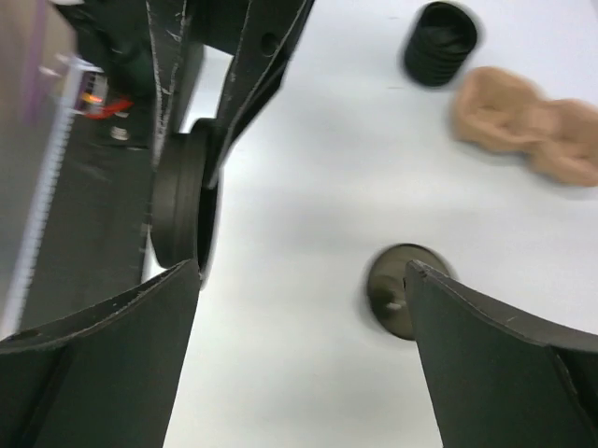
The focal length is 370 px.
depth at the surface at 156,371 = 10.7 centimeters.
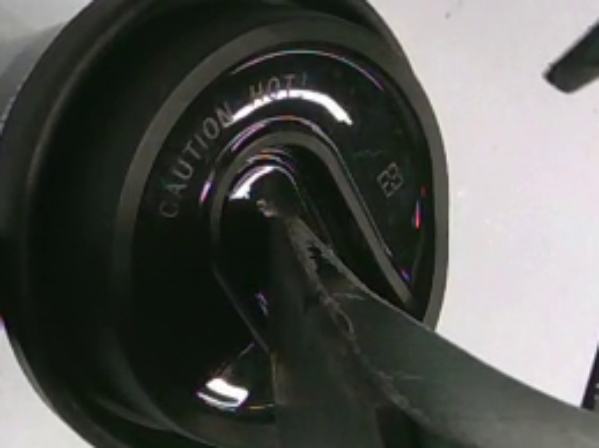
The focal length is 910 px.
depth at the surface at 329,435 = 10.2 centimeters.
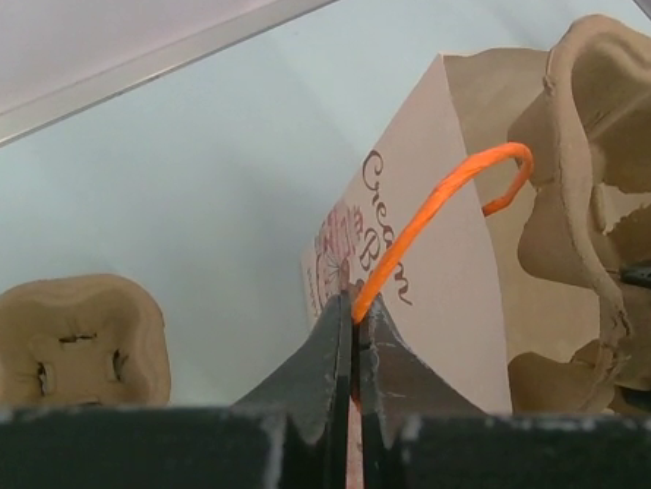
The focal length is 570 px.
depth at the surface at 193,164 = 46.8 centimeters.
